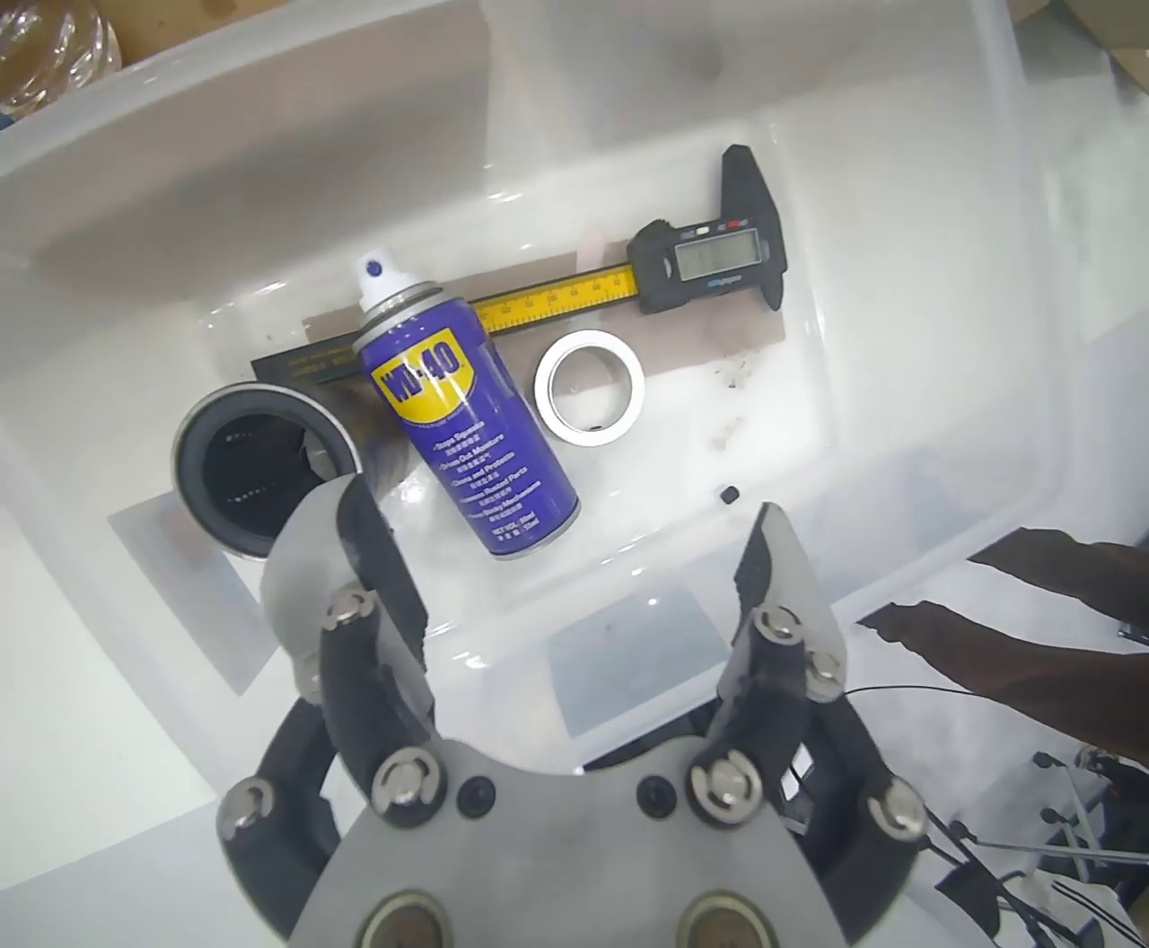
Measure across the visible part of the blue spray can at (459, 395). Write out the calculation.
Physical size ≈ 3.8 cm
Edge pixels: (406, 433), (504, 365)
Size in the image = sqrt((504 - 406)^2 + (433 - 365)^2) = 119 px
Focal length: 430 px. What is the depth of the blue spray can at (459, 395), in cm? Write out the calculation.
Depth = focal length * physical size / size in the image = 430 * 3.8 / 119 = 13.7 cm
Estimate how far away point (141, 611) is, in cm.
10.7
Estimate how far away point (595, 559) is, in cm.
21.7
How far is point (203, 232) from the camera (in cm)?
15.4
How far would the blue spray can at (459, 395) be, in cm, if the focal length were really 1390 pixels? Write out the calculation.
Depth = focal length * physical size / size in the image = 1390 * 3.8 / 119 = 44.4 cm
